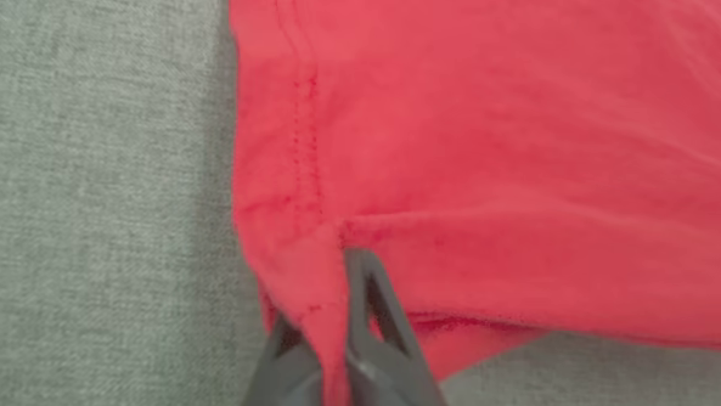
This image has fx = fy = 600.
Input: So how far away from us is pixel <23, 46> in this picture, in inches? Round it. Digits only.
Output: 5
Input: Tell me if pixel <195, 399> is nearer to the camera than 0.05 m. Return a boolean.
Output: False
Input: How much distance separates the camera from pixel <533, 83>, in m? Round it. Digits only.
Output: 0.19
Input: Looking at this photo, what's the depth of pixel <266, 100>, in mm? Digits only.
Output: 140
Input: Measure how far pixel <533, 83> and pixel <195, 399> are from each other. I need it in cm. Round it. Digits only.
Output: 14
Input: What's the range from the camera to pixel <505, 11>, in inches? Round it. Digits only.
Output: 8
